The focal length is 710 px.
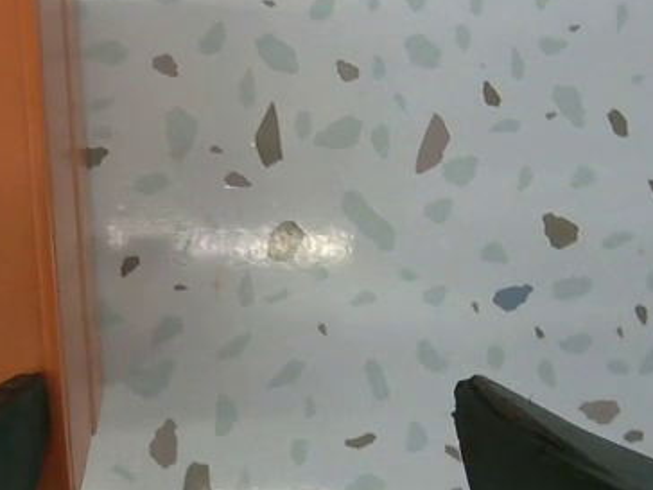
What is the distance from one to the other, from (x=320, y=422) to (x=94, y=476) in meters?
0.101

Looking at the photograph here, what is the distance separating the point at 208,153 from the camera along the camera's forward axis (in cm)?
30.2

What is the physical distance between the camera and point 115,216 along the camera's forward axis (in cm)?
29.1

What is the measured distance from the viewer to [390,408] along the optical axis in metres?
0.321

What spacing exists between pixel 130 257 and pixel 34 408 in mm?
167

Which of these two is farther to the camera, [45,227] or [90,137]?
[90,137]

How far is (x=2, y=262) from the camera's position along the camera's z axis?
14.6 centimetres

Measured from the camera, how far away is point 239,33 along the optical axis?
0.307 meters

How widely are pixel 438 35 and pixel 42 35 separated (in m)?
0.214

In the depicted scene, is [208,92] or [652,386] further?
[652,386]

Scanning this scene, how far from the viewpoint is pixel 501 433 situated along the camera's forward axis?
12.3 cm

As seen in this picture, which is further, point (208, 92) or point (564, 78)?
point (564, 78)

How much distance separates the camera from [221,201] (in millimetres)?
303

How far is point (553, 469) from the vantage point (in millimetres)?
102

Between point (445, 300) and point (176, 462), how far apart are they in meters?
0.141

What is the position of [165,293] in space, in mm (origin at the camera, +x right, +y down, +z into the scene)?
(-69, 21, 296)

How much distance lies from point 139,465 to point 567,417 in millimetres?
203

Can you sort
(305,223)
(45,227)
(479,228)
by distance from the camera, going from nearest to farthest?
(45,227) < (305,223) < (479,228)

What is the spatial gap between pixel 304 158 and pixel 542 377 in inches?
6.03

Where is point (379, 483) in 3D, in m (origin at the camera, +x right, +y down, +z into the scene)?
(0.024, 0.109, 0.318)

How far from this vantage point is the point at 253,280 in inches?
12.05

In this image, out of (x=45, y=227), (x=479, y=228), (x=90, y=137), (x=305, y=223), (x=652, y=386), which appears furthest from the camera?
(x=652, y=386)

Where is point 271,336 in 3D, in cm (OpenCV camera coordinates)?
(-2.4, 4.0, 30.7)
